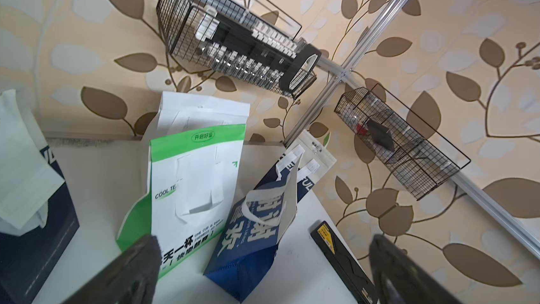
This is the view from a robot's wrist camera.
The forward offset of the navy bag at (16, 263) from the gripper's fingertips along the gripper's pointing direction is 9.8 cm.
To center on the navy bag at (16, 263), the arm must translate left.
